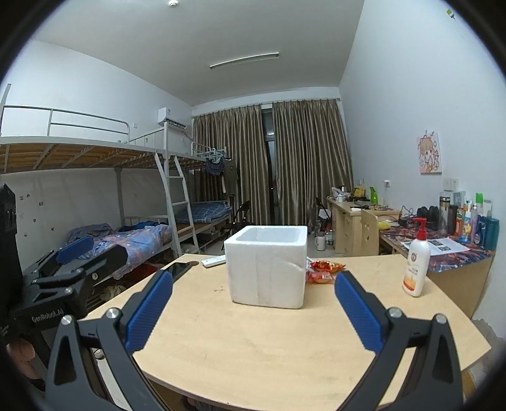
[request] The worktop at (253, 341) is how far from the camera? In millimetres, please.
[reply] Around 307 millimetres.
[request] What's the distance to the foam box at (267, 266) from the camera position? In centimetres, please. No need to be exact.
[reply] Close to 40 centimetres.
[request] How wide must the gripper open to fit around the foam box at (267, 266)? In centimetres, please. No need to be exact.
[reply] Around 18 centimetres across.
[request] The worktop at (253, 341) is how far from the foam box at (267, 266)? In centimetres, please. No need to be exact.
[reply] That's roughly 16 centimetres.
